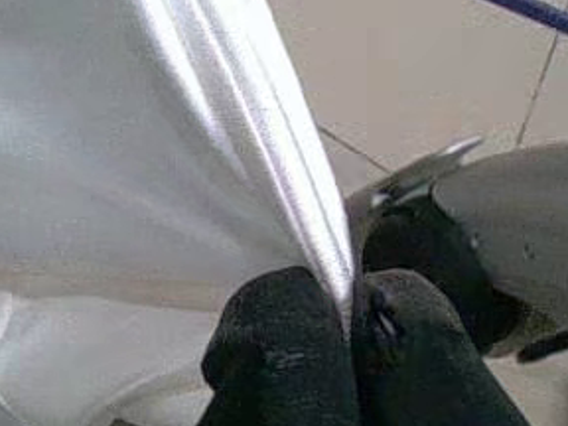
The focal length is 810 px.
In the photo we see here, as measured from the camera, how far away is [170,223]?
0.12 meters

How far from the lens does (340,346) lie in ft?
0.25

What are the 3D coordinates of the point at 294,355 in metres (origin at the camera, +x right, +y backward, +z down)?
(0.001, -0.073, 0.013)

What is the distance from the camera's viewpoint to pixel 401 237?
14.24 inches

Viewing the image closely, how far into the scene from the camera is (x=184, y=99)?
0.323 feet

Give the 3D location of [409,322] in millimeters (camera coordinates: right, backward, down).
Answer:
(13, -79, 11)

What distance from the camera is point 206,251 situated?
11.4 cm

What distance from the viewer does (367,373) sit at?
7.6 centimetres

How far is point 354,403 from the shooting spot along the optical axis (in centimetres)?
6.9

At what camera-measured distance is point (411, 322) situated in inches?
3.12

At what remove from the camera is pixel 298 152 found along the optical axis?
0.303ft

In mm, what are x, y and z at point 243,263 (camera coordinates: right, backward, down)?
(-5, -105, 7)
